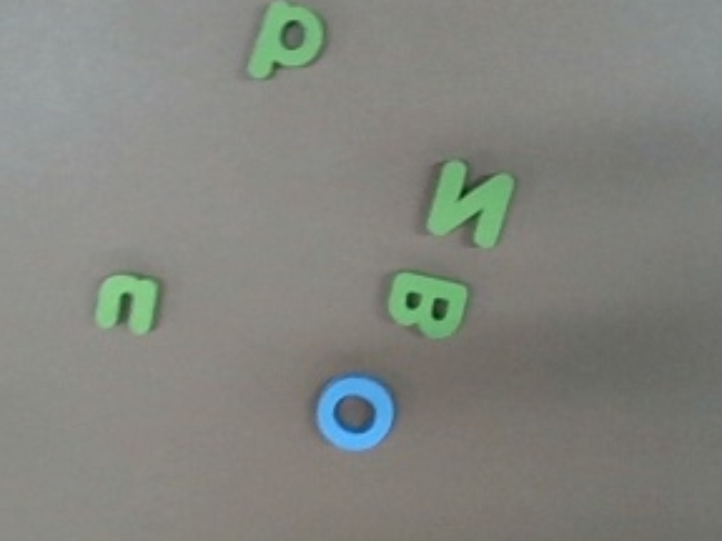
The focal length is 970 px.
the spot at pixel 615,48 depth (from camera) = 40.7 cm
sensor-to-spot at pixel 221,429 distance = 42.4 cm
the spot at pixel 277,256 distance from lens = 41.3 cm
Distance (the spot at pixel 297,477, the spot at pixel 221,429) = 4.0 cm
